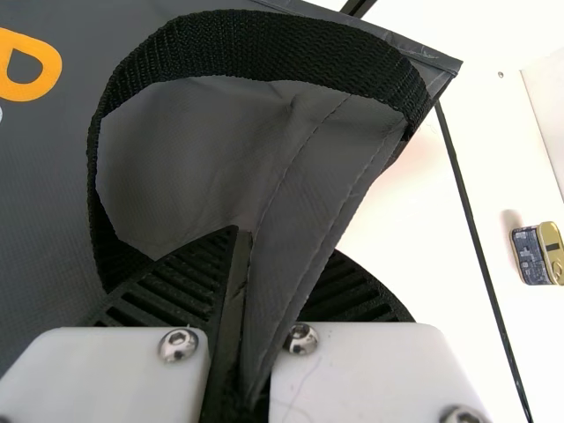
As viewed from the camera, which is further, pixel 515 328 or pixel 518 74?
pixel 518 74

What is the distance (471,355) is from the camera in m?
0.469

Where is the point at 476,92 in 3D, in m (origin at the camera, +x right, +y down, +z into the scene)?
(0.359, -0.211, 0.630)

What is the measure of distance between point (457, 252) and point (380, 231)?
0.147 meters

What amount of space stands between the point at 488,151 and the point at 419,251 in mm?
271

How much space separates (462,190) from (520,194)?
161mm

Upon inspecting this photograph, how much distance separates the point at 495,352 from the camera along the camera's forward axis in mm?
491

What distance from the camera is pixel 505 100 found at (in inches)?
26.36

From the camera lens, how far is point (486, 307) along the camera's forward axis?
0.505m

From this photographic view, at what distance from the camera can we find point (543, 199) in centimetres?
64.8

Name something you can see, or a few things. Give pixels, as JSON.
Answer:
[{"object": "black handle", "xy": [237, 30]}]

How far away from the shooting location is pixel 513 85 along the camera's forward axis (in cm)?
69.7

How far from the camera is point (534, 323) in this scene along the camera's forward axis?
54.7cm

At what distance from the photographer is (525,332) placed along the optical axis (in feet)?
1.750

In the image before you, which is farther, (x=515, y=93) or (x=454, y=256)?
(x=515, y=93)

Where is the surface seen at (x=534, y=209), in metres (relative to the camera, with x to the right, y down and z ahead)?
(0.464, 0.006, 0.626)

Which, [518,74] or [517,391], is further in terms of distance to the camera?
[518,74]

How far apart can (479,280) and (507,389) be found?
152 millimetres
